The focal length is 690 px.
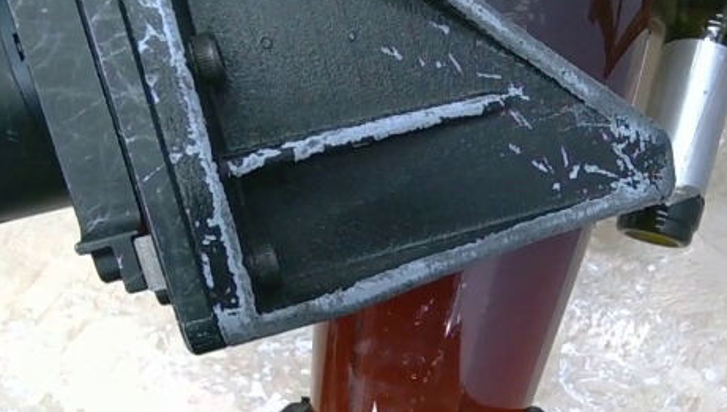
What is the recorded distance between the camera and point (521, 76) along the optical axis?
0.362ft

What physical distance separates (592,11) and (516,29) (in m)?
0.02

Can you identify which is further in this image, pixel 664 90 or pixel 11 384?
pixel 11 384

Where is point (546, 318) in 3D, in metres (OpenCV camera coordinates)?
(0.033, 0.020, 0.119)

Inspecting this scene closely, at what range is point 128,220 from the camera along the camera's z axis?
114 mm

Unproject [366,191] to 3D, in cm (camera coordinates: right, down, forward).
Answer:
(0.1, -0.2, 10.7)

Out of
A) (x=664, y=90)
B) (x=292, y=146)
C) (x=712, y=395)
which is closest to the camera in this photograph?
(x=292, y=146)

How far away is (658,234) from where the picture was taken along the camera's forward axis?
0.817 feet

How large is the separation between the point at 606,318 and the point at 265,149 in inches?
10.02

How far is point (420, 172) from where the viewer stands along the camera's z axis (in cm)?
10.8

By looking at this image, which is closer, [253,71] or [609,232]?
[253,71]

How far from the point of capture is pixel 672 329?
11.97 inches

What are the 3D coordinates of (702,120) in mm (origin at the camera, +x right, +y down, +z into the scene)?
(122, -31, 238)

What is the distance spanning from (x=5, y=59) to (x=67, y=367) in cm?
27.7

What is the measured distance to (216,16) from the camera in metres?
0.10

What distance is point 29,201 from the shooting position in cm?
13.7

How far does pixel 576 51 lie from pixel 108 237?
0.08 m

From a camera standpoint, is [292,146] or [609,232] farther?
[609,232]

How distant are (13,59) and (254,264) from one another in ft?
0.19

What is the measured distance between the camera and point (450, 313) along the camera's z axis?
0.372 ft

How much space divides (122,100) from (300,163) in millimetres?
26

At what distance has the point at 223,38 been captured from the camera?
103 millimetres

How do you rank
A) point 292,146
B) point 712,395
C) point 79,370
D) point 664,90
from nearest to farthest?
1. point 292,146
2. point 664,90
3. point 712,395
4. point 79,370
